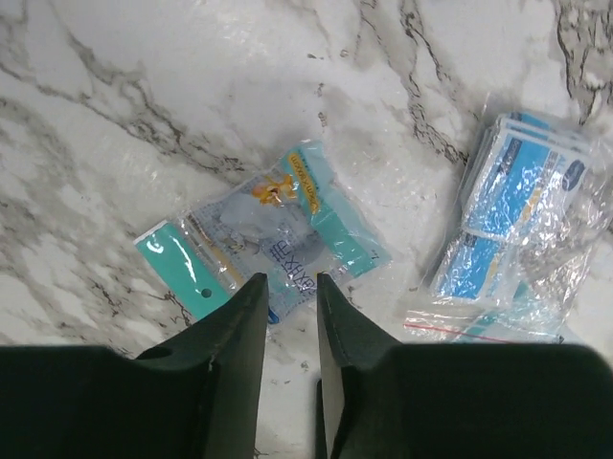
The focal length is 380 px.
Depth comparison of the spot at (36, 130) and the spot at (396, 409): the farther is the spot at (36, 130).
From the viewpoint of this photo, the spot at (251, 378) is 9.8 cm away.
When the spot at (97, 149) and the spot at (179, 359) are compared by camera distance, the farther is the spot at (97, 149).
The spot at (42, 46) sits 14.5 cm from the camera.
The spot at (403, 178) sits 18.1 cm from the camera.
